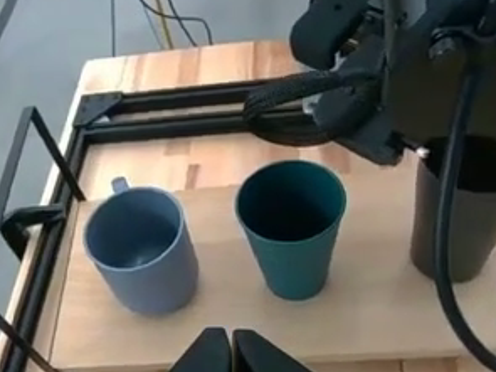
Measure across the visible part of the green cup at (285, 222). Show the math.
Actual size ≈ 11.1 cm
Opposite edges: (269, 288), (301, 160)
Size in pixels = √((301 − 269)² + (288 − 160)²) = 132 px
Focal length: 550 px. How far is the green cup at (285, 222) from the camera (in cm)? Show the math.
Depth = focal length × actual size ÷ size in pixels = 550 × 11.1 ÷ 132 = 46.2 cm
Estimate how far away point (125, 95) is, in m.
0.743
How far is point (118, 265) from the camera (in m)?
0.504
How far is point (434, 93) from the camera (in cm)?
22.5
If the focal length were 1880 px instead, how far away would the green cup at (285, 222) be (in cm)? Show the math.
Depth = focal length × actual size ÷ size in pixels = 1880 × 11.1 ÷ 132 = 158.1 cm
